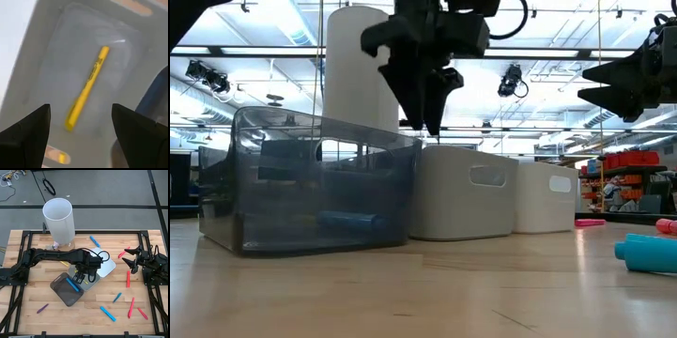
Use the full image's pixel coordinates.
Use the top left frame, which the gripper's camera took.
### How far do I need to slide sideways to line up with the grey tray at <34, 70>? No need to be exact.
left by 6 centimetres

### How much further along its pointing direction must the tool tip go to reach the level of the yellow marker at <86, 89>? No need to be exact.
11 centimetres

### left or right of the gripper, the yellow marker at <86, 89>?
right

### I'd like the distance from the camera to the grey tray at <34, 70>. No need to be exact.
21 centimetres

